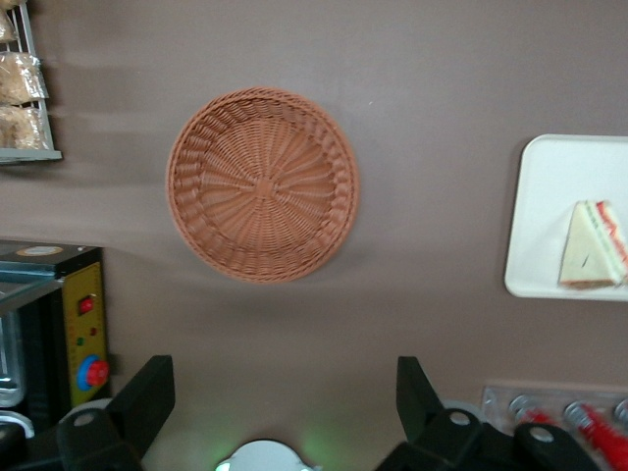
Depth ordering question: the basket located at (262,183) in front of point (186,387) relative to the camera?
yes

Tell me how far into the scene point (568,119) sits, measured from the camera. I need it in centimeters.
I'd say 58.8 centimeters.

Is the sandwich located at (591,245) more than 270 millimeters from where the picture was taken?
yes

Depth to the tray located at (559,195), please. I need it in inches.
24.1 inches.

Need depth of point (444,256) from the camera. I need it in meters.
I'd say 0.641 meters.

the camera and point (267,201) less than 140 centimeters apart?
yes

